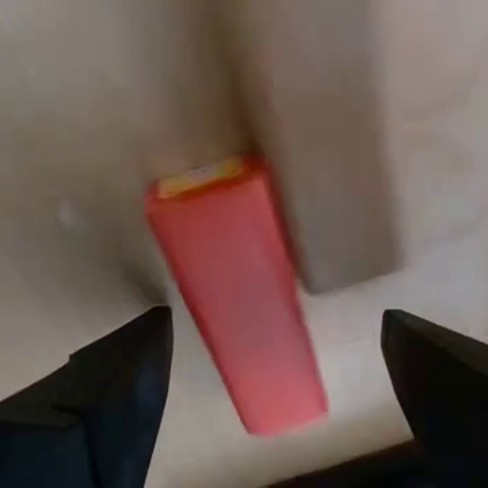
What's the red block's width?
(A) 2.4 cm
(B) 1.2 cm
(A)
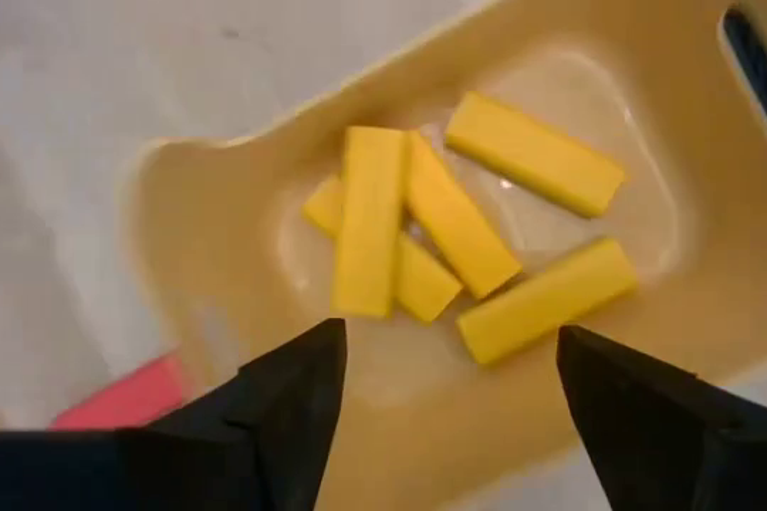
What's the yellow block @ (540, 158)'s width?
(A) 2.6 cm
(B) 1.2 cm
(A)
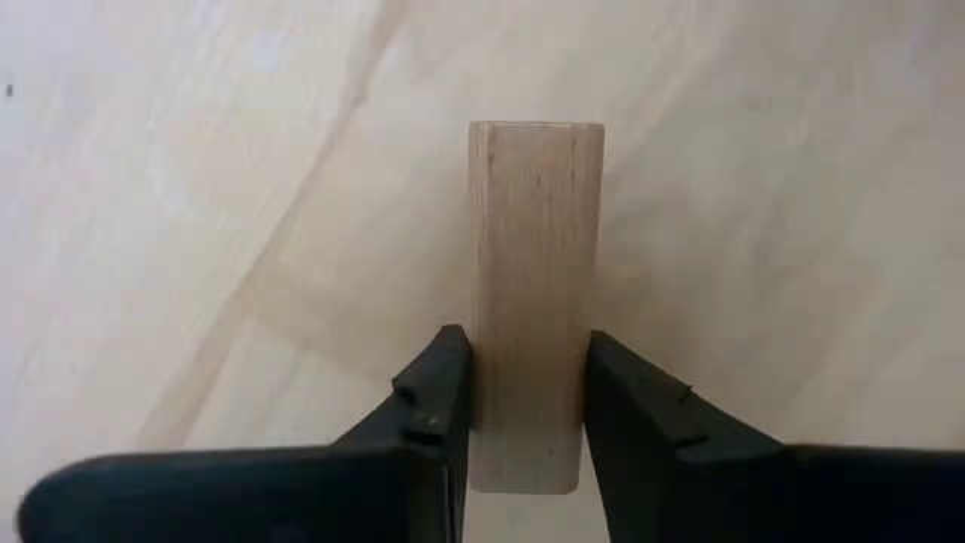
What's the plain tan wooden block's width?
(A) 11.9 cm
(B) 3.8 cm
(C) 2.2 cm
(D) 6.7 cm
(C)
